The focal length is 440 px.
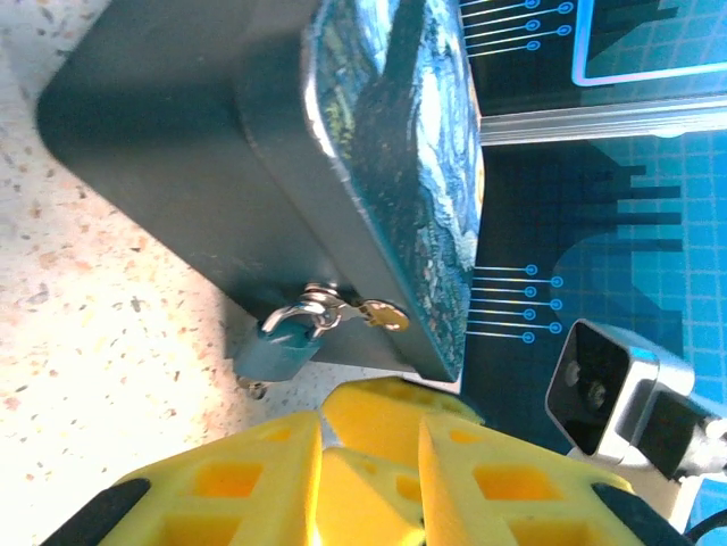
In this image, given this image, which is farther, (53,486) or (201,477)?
(53,486)

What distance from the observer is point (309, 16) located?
7.1cm

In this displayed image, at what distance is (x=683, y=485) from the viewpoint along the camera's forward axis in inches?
5.46

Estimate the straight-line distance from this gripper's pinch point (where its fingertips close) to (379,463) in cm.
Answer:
4.8

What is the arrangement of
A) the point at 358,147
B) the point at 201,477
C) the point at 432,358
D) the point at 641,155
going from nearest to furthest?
the point at 201,477 → the point at 358,147 → the point at 432,358 → the point at 641,155

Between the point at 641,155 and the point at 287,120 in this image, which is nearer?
the point at 287,120

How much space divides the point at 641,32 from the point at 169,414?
2.324 feet

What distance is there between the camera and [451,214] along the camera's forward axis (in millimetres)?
176

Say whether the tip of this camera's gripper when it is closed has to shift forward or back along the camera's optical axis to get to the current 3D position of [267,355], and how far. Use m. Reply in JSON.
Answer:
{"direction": "forward", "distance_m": 0.058}

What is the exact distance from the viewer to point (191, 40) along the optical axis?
0.290 feet

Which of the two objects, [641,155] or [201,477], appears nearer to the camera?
[201,477]

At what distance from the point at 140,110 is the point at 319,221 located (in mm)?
43

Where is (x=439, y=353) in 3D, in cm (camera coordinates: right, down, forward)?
(2.8, 3.0, 16.6)

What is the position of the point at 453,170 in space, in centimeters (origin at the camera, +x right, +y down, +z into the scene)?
(3.6, -4.0, 17.5)

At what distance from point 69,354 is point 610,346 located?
171 millimetres

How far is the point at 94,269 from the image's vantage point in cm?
11.7

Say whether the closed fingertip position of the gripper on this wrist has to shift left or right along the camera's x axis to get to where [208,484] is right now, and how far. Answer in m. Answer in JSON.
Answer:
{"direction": "left", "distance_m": 0.025}

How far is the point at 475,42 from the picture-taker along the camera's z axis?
62.5 cm

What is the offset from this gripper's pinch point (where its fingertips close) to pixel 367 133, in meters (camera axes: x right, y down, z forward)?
(0.000, -0.064, 0.001)

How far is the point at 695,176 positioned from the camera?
2.199ft

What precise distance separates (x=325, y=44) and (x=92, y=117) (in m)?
0.056

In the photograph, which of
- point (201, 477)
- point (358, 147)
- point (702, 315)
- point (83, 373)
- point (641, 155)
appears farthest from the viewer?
point (641, 155)

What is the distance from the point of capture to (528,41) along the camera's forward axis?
0.612 metres

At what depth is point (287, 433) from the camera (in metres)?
0.078

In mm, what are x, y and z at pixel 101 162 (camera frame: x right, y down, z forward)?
(-60, -25, 101)

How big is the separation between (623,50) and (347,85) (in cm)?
69.3
